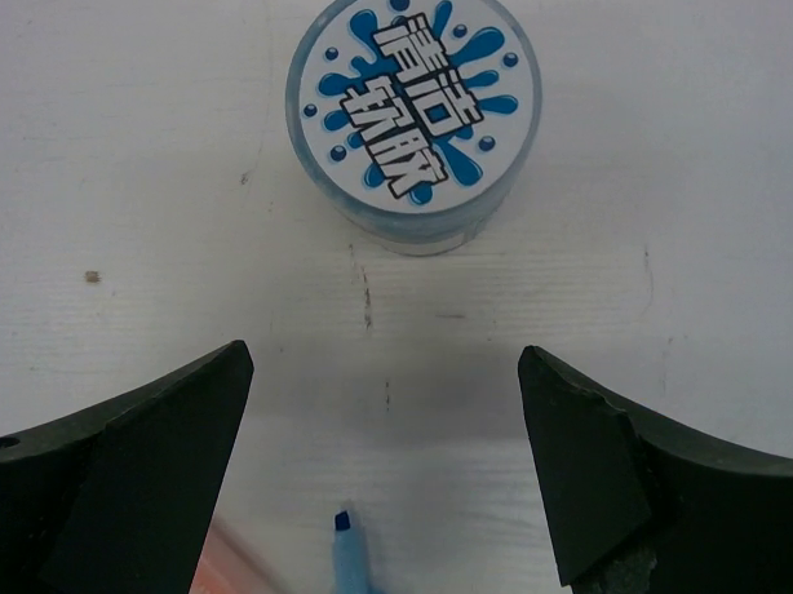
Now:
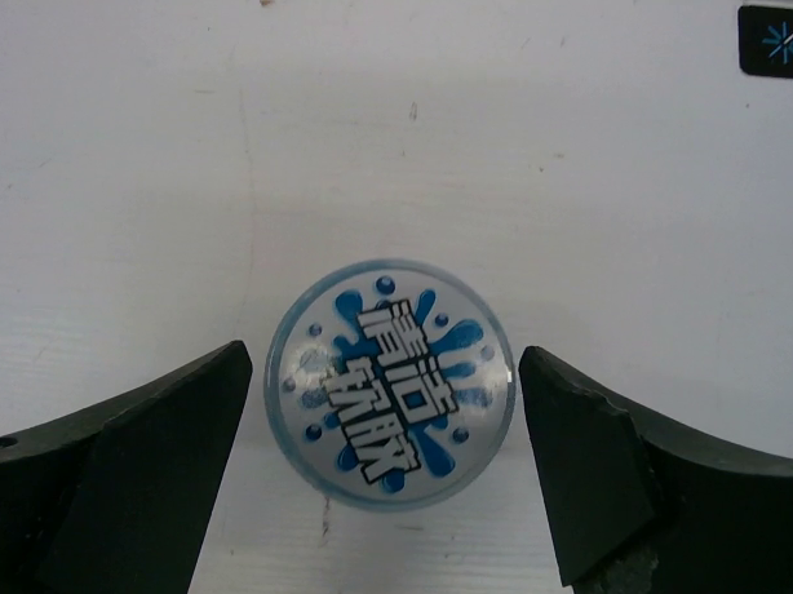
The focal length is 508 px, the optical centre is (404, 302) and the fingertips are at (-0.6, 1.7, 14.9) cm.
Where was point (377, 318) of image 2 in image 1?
[393, 36]
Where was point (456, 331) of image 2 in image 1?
[476, 40]
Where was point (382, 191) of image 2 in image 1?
out of view
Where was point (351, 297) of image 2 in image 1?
[366, 17]
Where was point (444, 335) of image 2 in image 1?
[464, 45]
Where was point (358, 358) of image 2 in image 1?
[377, 77]
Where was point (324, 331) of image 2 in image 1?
[341, 53]
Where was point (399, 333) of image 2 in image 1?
[417, 49]
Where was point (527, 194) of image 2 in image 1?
out of view
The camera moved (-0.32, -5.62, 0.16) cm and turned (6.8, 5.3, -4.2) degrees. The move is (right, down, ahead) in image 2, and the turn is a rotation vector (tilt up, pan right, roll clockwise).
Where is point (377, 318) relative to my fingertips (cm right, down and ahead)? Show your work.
Match in image 1: (393, 36)
Lens distortion: small
With the camera's turn undone = (393, 36) rotated by (-6.8, -5.3, 4.2) degrees = (364, 106)
Disparity in y = 106 − 318 = -212 px
Pixels from centre = 106 − 302 = -196 px
Depth = (focal length × move down − pixels from centre × move ahead) ÷ disparity = (508 × (-5.62) − (-196) × 0.16) ÷ (-212) = (-2854.96 − (-31.36)) ÷ (-212) = -2823.6 ÷ (-212) = 13.3 cm
Right of the camera = (x − centre x) × depth ÷ focal length = (377 − 404) × 13.3 ÷ 508 = -0.7 cm
Down from the camera = (y − centre y) × depth ÷ focal length = (318 − 302) × 13.3 ÷ 508 = 0.4 cm
Offset = (right, down, depth) − fingertips = (-0.7, 0.4, 13.3) − (-0.6, 1.7, 14.9) = (-0.1, -1.3, -1.6) cm
Would the fingertips close on that exact spot? no
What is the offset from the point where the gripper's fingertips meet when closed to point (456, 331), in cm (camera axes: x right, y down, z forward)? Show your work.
Match in image 1: (476, 40)
Lens distortion: small
With the camera's turn undone = (476, 40) rotated by (-6.8, -5.3, 4.2) degrees = (442, 118)
Disparity in y = 118 − 331 = -213 px
Pixels from centre = 118 − 302 = -184 px
Depth = (focal length × move down − pixels from centre × move ahead) ÷ disparity = (508 × (-5.62) − (-184) × 0.16) ÷ (-213) = (-2854.96 − (-29.44)) ÷ (-213) = -2825.52 ÷ (-213) = 13.3 cm
Right of the camera = (x − centre x) × depth ÷ focal length = (456 − 404) × 13.3 ÷ 508 = 1.4 cm
Down from the camera = (y − centre y) × depth ÷ focal length = (331 − 302) × 13.3 ÷ 508 = 0.8 cm
Offset = (right, down, depth) − fingertips = (1.4, 0.8, 13.3) − (-0.6, 1.7, 14.9) = (2.0, -0.9, -1.6) cm
Would the fingertips close on that exact spot? no
